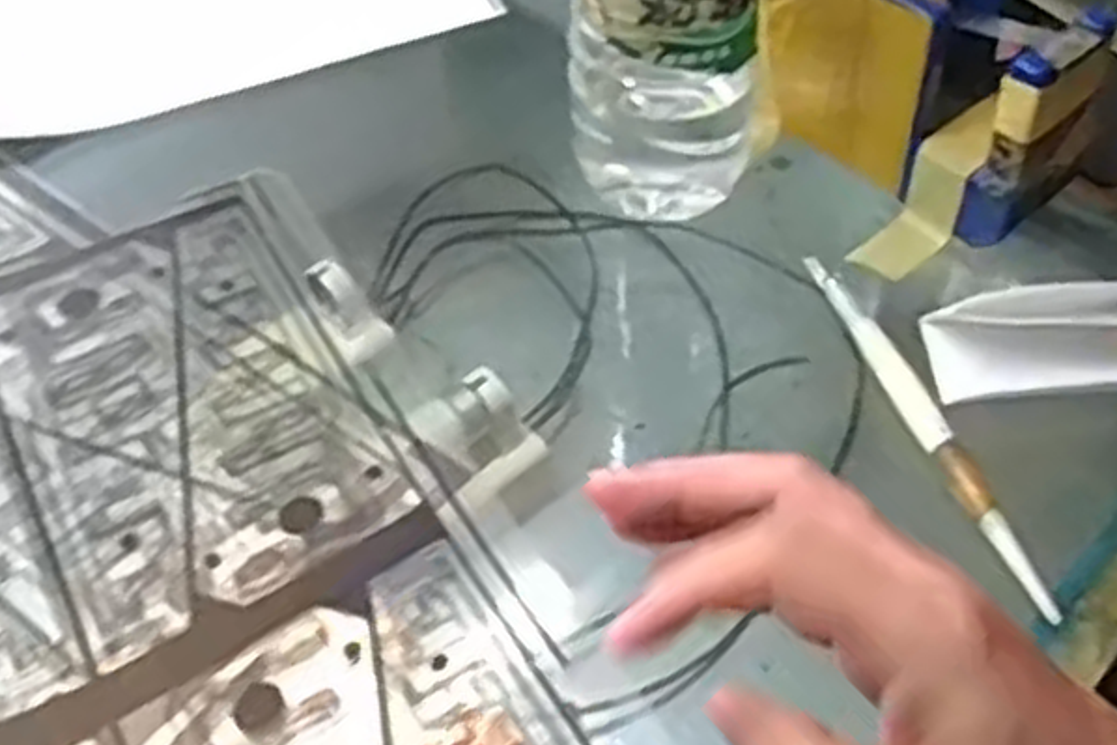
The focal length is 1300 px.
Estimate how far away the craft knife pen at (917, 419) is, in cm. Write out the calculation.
Edge pixels: (817, 258), (1061, 625)
True size across the view: about 13.7 cm
Apparent size = sqrt((1061 - 817)^2 + (625 - 258)^2) = 441 px
Distance = focal length * true size / apparent size = 1300 * 13.7 / 441 = 40.4 cm
